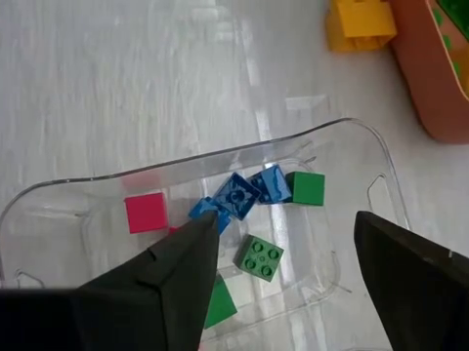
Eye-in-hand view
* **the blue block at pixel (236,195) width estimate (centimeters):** 3.4
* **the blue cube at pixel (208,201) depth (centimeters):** 28.3
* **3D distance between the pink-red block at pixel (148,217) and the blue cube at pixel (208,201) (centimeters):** 5.4
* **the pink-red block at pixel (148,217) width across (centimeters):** 3.1
